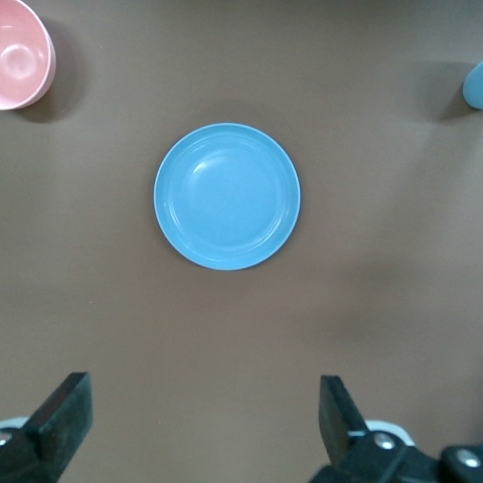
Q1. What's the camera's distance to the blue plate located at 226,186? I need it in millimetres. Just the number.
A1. 545

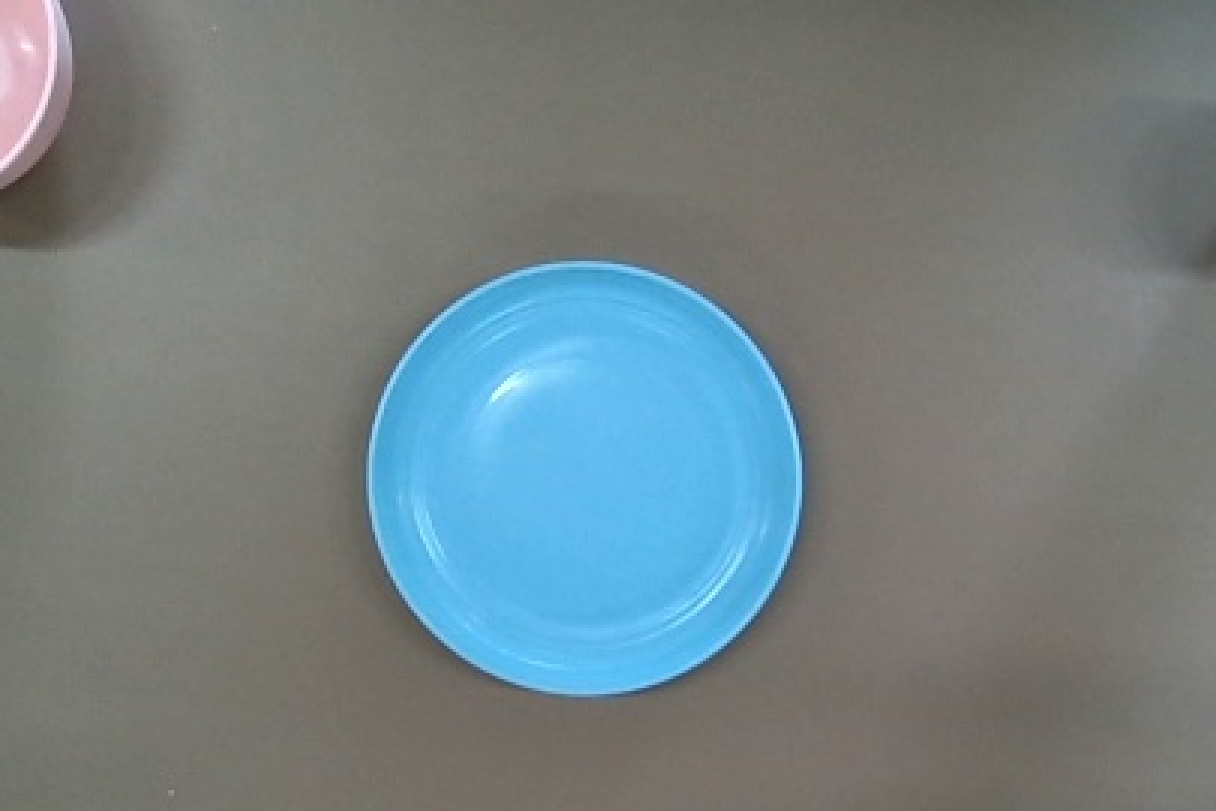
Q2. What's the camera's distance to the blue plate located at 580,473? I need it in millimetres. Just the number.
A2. 552

